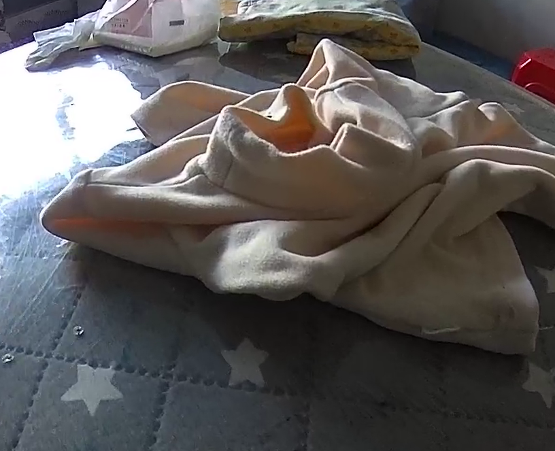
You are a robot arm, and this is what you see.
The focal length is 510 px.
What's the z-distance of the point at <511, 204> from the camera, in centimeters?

26.2 cm

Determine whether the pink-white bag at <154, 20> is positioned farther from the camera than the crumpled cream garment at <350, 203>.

Yes

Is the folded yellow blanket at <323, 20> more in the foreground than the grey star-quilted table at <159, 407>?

No

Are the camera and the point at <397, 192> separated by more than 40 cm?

No

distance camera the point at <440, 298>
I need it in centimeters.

20.1 cm

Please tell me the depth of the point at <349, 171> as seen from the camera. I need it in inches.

7.7 in

